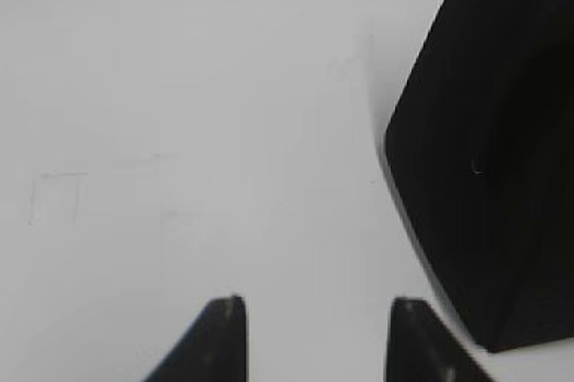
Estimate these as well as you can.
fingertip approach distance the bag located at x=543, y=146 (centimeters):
19.0
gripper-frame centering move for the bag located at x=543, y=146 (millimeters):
right: 96, then down: 31
